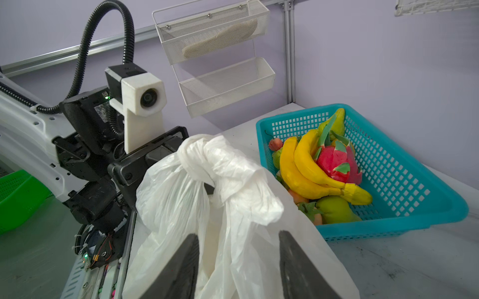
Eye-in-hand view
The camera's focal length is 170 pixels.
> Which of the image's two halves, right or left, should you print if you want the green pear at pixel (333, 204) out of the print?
left
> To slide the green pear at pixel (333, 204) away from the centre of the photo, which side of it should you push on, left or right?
left
